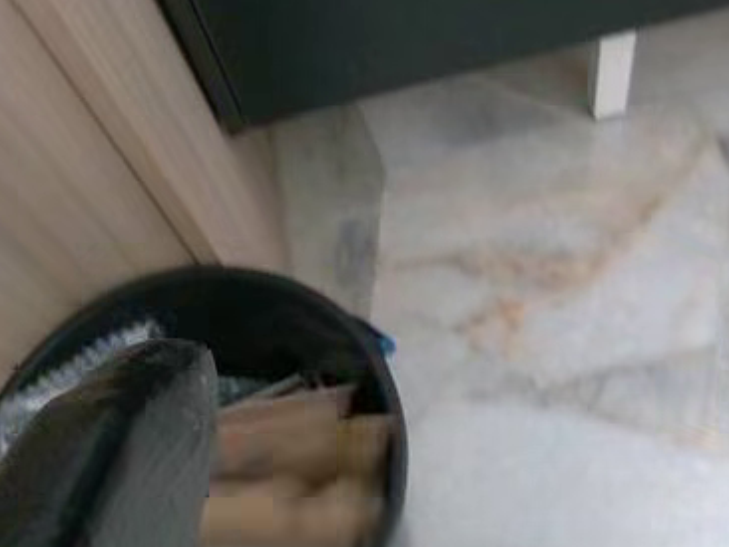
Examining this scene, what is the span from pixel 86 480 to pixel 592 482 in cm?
69.7

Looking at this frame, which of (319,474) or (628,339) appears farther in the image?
(628,339)

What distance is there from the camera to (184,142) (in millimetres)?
569

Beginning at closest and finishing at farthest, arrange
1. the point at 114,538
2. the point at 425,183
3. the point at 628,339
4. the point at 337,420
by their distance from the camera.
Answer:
the point at 114,538 → the point at 337,420 → the point at 628,339 → the point at 425,183

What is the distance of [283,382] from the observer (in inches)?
25.22

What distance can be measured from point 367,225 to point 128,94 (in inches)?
17.31

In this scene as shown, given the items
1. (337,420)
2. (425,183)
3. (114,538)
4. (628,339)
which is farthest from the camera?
(425,183)

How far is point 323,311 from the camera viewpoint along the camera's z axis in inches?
21.84

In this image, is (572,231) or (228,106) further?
(572,231)

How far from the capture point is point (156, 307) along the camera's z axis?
23.20 inches

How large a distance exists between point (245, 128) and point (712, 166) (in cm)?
49.3

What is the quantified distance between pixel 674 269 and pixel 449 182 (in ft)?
0.843

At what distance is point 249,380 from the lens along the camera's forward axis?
2.138 feet

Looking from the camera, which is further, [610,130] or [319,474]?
[610,130]

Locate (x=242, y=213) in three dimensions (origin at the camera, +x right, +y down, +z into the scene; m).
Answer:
(-0.104, -0.049, 0.693)

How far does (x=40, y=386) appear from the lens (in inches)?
21.86

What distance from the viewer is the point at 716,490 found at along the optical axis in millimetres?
680

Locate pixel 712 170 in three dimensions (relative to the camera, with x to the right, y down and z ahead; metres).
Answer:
(0.367, -0.109, 0.843)

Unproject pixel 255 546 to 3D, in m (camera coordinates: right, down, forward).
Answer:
(-0.076, 0.191, 0.553)

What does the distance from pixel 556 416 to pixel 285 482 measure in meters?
0.286

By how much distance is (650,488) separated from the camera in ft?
2.266

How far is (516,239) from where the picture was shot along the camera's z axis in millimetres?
845

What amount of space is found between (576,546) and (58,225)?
48.7 centimetres
